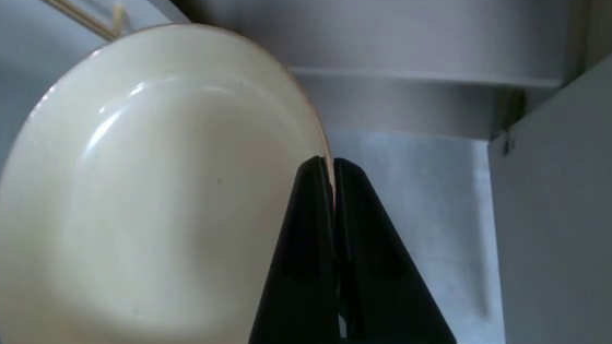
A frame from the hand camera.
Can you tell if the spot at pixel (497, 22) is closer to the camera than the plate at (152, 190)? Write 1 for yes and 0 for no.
0
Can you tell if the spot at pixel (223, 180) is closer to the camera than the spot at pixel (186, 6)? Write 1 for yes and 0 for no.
1
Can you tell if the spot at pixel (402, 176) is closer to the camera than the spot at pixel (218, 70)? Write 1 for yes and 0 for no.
0
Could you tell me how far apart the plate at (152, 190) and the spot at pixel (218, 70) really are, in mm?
63 millimetres
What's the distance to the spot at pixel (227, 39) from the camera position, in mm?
141 millimetres
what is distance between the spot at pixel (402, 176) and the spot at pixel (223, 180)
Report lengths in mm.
642 millimetres
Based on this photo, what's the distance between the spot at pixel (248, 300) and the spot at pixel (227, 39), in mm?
106 millimetres
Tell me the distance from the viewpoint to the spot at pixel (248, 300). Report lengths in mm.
146 millimetres
